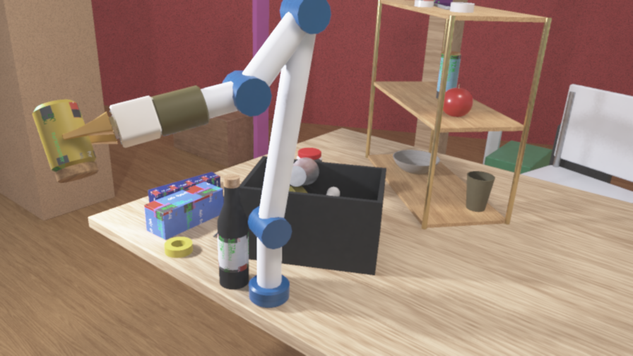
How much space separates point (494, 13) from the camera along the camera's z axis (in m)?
1.199

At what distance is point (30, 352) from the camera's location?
181.0 centimetres

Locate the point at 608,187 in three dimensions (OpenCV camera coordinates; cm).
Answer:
(126.4, 4.1, 222.4)

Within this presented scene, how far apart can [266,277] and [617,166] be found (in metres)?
1.879

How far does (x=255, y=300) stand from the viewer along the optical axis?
972mm

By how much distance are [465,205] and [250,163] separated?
688 mm

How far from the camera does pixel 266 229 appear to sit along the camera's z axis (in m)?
0.907

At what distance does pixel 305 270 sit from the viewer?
110.0cm

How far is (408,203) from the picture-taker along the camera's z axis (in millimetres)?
1410

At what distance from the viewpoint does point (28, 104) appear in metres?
2.484

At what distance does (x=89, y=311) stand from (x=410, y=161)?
4.539ft

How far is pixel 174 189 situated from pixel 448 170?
0.857m

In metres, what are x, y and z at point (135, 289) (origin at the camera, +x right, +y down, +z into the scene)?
(-0.768, 0.472, 2.178)

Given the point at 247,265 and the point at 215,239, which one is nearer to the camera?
the point at 247,265

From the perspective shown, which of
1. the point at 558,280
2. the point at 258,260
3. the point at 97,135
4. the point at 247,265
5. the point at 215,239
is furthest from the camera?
the point at 215,239

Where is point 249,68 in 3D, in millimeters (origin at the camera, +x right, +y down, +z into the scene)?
(-104, -171, 801)

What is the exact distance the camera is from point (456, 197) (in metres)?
1.463

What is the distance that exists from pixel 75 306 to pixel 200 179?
1.025 m

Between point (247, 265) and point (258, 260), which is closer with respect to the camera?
point (258, 260)

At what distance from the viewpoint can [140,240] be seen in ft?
3.900

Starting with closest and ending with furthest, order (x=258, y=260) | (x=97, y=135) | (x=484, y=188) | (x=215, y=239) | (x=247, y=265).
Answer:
1. (x=97, y=135)
2. (x=258, y=260)
3. (x=247, y=265)
4. (x=215, y=239)
5. (x=484, y=188)

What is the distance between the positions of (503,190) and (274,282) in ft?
2.887

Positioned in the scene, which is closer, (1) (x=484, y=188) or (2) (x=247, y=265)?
(2) (x=247, y=265)
